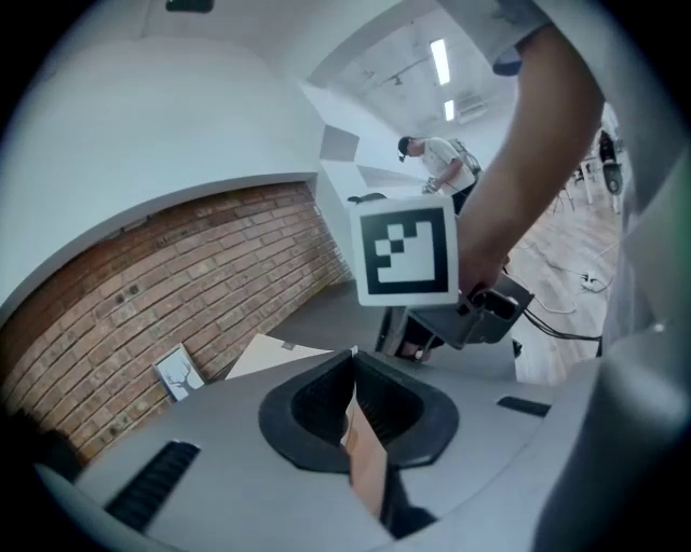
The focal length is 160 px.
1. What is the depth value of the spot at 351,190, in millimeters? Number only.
1005
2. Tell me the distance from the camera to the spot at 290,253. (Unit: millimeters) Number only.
829
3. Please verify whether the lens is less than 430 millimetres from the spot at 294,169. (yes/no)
No
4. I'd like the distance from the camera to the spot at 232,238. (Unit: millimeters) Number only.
621
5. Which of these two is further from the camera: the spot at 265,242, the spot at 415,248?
spot at 265,242
